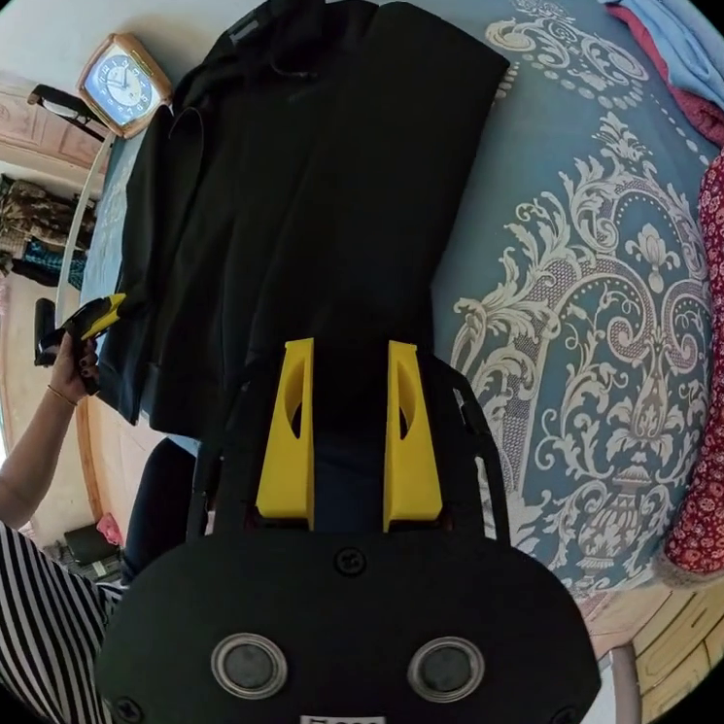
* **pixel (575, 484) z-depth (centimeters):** 14.9
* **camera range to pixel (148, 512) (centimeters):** 30.4
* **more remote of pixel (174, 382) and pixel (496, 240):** pixel (174, 382)
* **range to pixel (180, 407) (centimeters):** 27.8
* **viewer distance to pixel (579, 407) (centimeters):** 15.1
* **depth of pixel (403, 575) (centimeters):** 4.4
